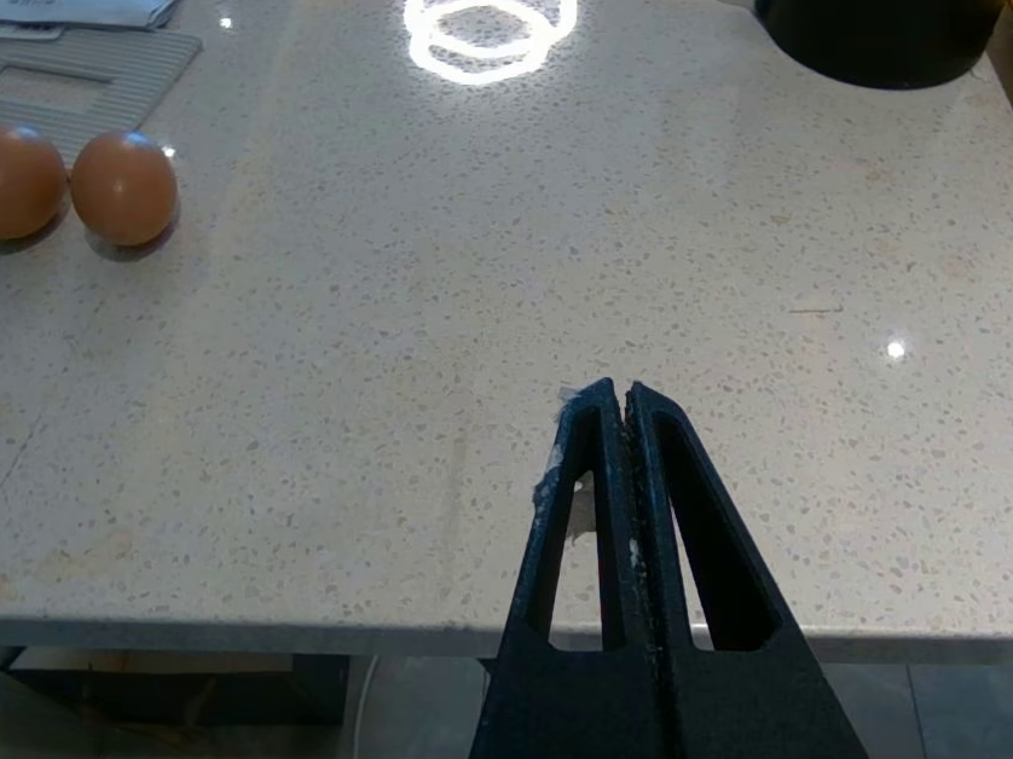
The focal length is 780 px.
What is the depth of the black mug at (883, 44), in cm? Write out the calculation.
True size ≈ 11.6 cm
Edge pixels: (776, 44), (985, 44)
Apparent size = 985 − 776 = 209 px
Depth = focal length × true size / apparent size = 780 × 11.6 / 209 = 43.3 cm
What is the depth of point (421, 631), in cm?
28.2
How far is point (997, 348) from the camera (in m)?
0.349
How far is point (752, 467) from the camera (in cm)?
31.5
